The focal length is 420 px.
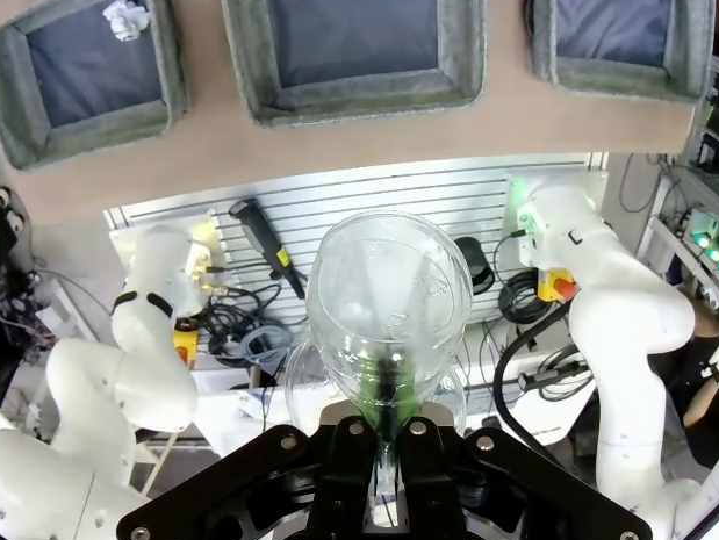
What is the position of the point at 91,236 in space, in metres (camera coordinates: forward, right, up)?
(1.644, -1.216, 0.155)

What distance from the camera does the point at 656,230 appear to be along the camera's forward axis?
5.789 ft

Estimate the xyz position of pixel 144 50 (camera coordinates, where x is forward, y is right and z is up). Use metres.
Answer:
(0.447, -0.280, 0.285)

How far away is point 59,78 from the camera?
1.460 ft

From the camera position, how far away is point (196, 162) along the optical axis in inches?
22.37

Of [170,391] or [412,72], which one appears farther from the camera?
[170,391]

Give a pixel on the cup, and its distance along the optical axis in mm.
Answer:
(389,296), 123 mm

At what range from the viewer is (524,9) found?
1.486 feet

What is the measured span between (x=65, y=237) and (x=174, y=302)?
139.9 centimetres

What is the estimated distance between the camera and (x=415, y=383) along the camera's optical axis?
0.118 metres

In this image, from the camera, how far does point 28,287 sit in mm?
1780

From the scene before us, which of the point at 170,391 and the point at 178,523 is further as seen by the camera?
the point at 170,391

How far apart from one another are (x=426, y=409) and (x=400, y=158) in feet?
1.696

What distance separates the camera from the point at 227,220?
78.8cm

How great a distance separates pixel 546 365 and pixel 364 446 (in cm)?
105.8

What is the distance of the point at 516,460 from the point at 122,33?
569 millimetres

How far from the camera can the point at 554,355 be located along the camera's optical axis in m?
1.009

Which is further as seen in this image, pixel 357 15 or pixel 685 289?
pixel 685 289
